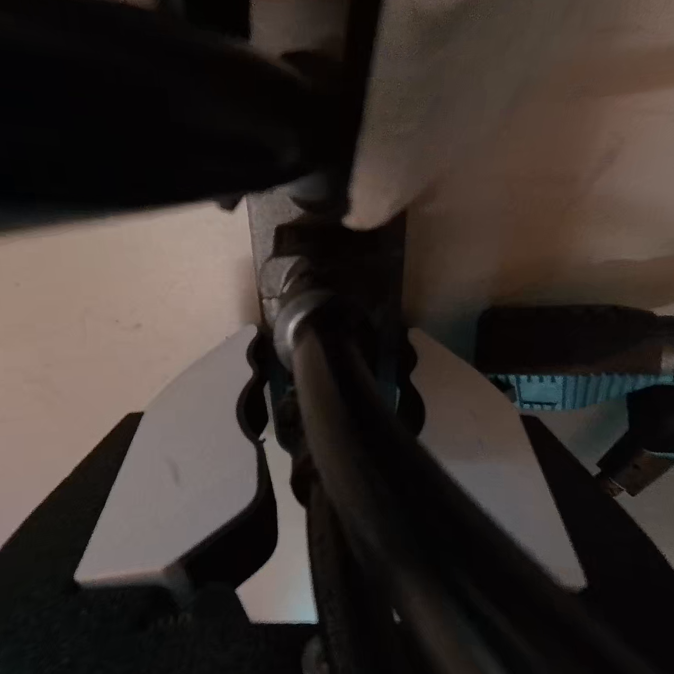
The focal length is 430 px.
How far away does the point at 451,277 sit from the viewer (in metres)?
0.14

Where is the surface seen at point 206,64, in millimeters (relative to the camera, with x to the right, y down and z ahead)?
(-10, -21, 35)

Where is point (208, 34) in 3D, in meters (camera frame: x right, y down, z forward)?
(-0.011, -0.025, 0.037)

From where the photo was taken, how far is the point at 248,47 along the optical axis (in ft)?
0.13

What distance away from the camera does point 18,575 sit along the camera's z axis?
5.8 cm

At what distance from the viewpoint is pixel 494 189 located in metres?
0.12

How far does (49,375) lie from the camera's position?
152 millimetres

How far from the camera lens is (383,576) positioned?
4.6 cm

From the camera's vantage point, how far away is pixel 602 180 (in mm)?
124

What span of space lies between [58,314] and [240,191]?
5.16 inches

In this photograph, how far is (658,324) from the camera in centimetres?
11.0

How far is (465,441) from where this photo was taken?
83 millimetres

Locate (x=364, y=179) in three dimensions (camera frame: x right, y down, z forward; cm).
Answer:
(0.3, -1.4, 4.1)
